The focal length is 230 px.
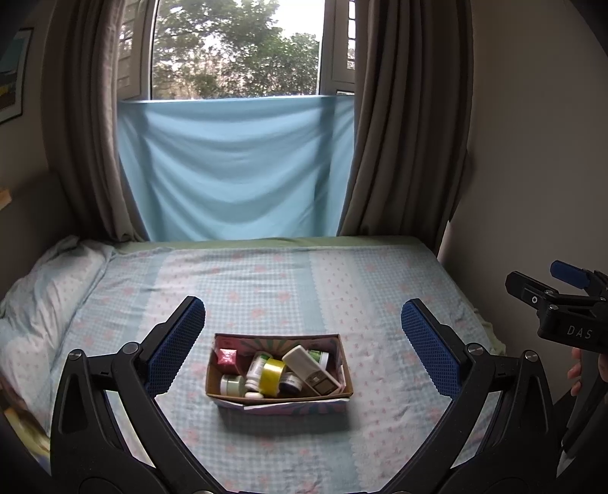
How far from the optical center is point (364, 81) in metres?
0.792

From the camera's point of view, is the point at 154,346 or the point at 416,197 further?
the point at 416,197

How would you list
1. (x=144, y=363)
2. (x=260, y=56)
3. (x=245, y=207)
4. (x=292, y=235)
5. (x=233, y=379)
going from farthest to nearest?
(x=292, y=235) → (x=245, y=207) → (x=260, y=56) → (x=233, y=379) → (x=144, y=363)

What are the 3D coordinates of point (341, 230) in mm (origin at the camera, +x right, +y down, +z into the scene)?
(181, -9, 1137)

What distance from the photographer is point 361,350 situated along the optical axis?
59.8 centimetres

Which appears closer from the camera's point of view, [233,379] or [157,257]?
[233,379]

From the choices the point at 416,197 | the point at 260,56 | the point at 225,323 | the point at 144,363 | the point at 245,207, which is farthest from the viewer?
the point at 245,207

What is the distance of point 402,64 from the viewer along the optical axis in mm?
693

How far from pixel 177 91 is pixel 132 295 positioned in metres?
0.935

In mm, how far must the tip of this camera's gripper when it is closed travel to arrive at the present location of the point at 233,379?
465

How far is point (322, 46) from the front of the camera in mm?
832

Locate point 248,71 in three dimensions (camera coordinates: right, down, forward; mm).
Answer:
(-261, -748, 877)

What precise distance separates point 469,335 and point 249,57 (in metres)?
1.437

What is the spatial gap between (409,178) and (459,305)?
23.92 inches

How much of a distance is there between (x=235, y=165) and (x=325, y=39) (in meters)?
0.759

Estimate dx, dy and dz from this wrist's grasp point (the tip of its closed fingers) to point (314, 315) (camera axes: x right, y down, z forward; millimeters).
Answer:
(32, 225, 574)

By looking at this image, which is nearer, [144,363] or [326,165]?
[144,363]

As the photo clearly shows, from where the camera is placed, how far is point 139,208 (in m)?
1.072

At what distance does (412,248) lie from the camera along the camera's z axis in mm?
1016

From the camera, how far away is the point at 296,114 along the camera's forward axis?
38.74 inches

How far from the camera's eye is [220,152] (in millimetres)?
1019

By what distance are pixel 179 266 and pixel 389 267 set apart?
847 mm

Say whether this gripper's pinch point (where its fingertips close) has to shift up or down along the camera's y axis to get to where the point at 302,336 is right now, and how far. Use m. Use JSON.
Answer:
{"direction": "down", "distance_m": 0.220}

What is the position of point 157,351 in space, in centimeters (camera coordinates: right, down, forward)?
(-5.9, 4.7, 7.1)

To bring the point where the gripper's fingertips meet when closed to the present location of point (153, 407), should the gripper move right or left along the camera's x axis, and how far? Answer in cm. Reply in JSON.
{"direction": "left", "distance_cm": 4.5}

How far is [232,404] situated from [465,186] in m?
1.230

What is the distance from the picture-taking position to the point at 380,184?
98.8 centimetres
